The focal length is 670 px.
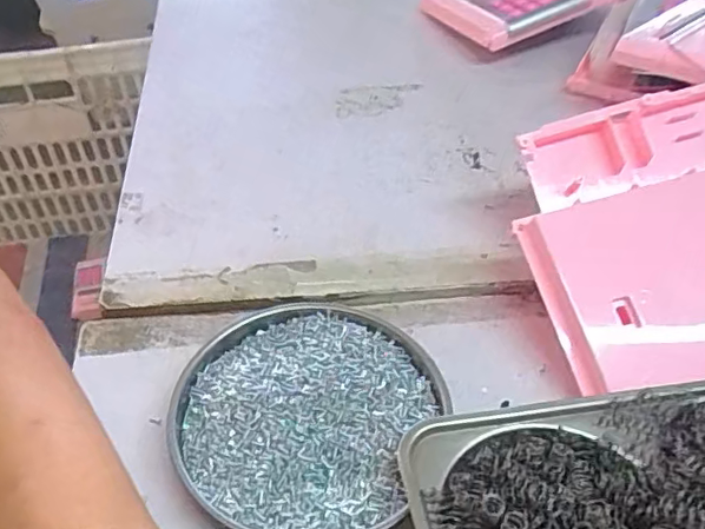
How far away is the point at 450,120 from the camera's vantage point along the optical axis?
1.768 feet

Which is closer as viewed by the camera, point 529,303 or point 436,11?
point 529,303

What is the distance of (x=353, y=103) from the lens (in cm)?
56.0

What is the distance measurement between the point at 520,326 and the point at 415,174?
0.145m

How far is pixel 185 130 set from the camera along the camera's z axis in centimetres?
54.7

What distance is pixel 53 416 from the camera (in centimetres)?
21.6

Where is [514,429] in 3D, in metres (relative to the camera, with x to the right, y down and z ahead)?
(0.073, 0.075, 0.308)

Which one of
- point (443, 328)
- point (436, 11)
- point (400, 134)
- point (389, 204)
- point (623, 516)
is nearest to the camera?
point (623, 516)

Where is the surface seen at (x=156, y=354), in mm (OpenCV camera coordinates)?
(-115, 52, 380)

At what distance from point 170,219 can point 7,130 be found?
965 mm

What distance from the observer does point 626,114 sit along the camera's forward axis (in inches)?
16.32

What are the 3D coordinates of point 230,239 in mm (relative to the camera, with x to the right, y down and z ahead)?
(-81, -16, 439)

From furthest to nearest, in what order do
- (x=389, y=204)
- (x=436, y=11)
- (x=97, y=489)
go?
(x=436, y=11) → (x=389, y=204) → (x=97, y=489)

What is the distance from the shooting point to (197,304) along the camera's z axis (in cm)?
39.8

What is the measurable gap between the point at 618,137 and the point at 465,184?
0.346 feet

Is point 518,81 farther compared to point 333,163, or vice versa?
point 518,81

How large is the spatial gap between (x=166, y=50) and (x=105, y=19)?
0.958m

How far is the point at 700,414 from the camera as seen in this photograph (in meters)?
0.310

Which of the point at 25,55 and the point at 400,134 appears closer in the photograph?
the point at 400,134

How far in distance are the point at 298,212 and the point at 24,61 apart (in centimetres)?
95.2

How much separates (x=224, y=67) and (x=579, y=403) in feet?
1.490

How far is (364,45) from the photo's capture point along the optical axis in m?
0.618

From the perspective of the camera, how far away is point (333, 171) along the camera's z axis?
495 mm
